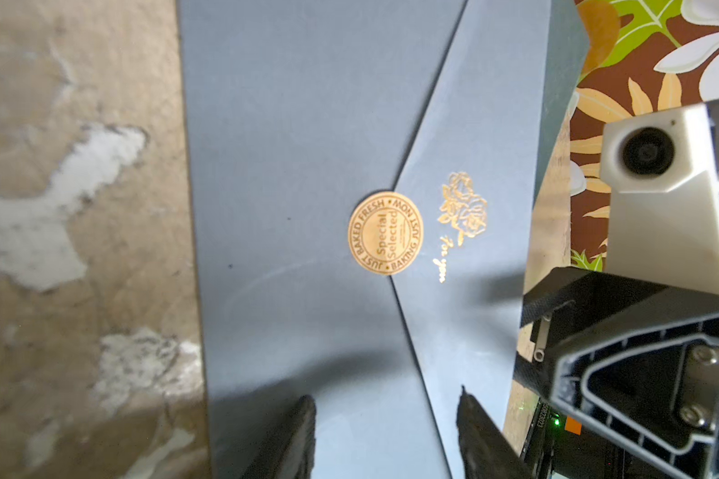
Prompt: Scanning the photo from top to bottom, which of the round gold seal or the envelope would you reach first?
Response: the envelope

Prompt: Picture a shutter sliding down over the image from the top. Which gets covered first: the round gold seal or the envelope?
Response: the envelope

